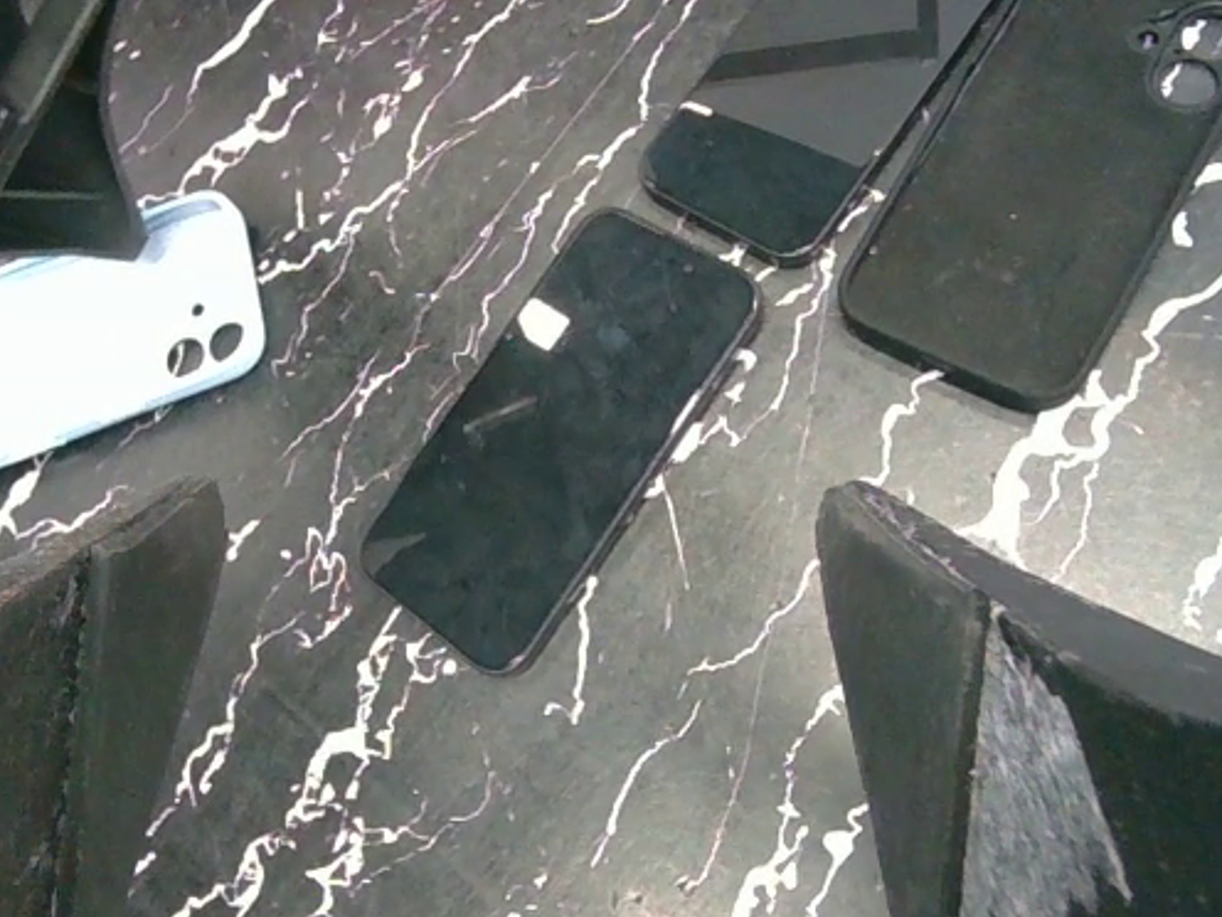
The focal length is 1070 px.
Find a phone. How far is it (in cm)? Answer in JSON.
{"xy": [501, 523], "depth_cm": 33.6}
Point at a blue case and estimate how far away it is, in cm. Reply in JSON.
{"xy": [57, 346], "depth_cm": 42.0}
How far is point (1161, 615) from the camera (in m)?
0.277
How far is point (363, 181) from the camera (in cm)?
40.5
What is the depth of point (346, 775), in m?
0.326
